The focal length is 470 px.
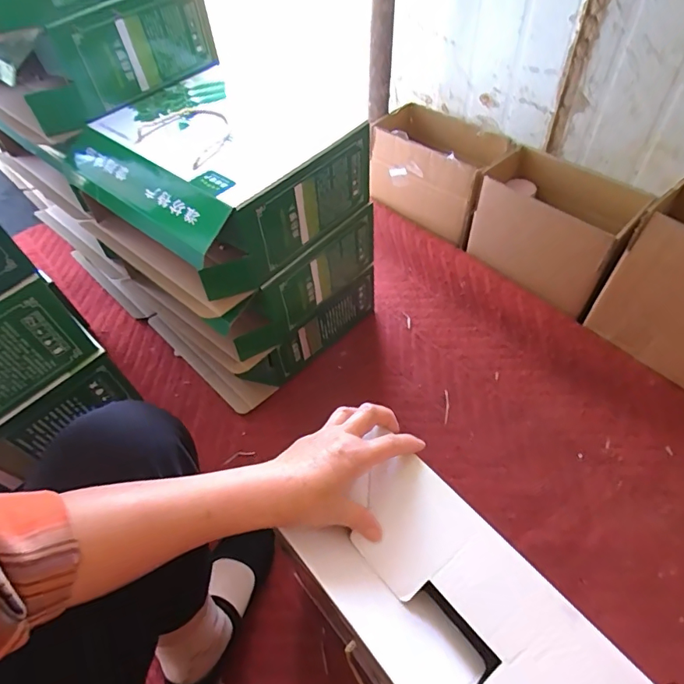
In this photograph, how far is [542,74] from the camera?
0.854 meters

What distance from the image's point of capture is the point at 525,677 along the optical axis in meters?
0.347

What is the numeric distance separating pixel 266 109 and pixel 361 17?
0.429 m

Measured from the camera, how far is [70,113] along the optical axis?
75.5 centimetres

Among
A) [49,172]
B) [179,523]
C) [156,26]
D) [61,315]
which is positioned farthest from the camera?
[49,172]

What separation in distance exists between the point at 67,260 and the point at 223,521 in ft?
3.716

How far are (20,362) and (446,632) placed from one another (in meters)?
0.541

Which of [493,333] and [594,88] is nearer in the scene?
[594,88]

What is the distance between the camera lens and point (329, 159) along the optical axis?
64.7cm

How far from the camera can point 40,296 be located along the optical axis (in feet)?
1.734

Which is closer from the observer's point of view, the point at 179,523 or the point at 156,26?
the point at 179,523

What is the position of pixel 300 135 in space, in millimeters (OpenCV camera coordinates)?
(-112, -554, 1248)

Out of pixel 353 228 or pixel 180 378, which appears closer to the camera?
pixel 353 228

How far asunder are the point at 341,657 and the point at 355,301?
603 millimetres

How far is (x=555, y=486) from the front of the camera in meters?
0.765

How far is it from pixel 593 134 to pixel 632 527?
2.183 ft

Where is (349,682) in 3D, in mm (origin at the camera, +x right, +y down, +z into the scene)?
(10, 451, 618)

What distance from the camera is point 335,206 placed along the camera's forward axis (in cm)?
72.0

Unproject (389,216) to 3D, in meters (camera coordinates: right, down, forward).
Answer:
(0.113, -0.301, 1.120)

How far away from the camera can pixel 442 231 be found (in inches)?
42.09

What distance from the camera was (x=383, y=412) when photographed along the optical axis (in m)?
0.431

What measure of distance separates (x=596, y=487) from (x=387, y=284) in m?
0.572

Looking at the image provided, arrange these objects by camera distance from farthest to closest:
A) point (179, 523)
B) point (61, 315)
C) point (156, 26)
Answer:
point (156, 26), point (61, 315), point (179, 523)
